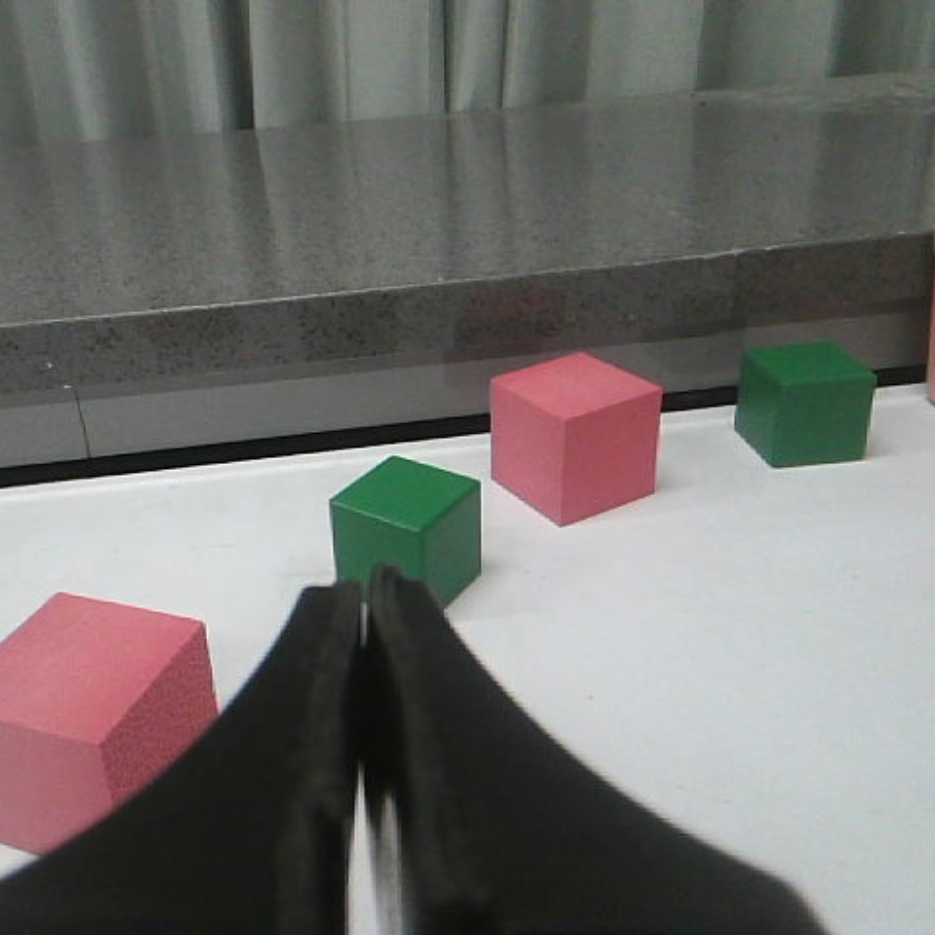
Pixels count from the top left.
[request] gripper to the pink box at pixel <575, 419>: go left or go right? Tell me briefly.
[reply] Hmm, right.
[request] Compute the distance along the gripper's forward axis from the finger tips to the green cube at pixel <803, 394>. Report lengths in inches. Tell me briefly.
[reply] Estimated 14.2 in.
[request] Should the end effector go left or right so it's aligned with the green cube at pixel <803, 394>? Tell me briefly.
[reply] Going by the photo, right.
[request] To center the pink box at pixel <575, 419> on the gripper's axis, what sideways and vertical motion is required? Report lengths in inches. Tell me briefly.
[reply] Go 4.1 in right and 3.2 in down.
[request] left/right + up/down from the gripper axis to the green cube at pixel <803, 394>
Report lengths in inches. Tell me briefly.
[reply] Go 8.9 in right and 3.2 in down.
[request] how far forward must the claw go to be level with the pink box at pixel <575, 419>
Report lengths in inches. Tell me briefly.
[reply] Around 12.6 in forward.
